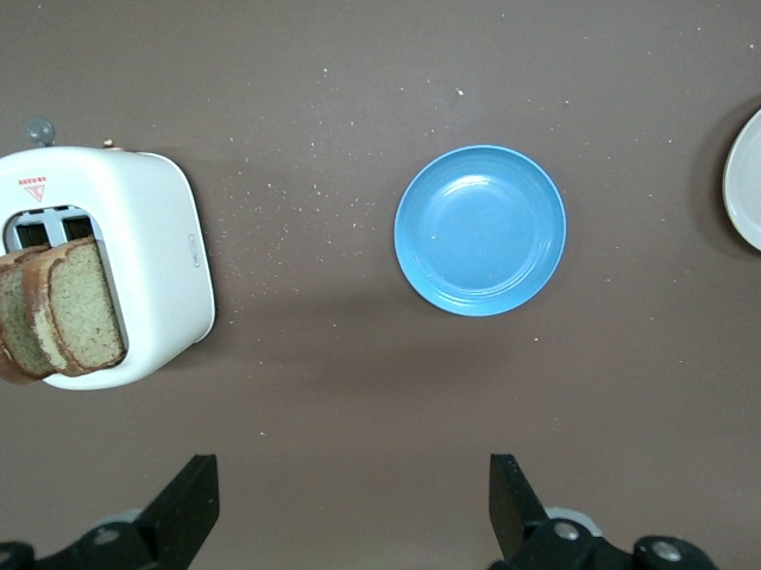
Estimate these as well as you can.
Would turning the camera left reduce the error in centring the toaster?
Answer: yes
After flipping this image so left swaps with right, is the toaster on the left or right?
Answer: right
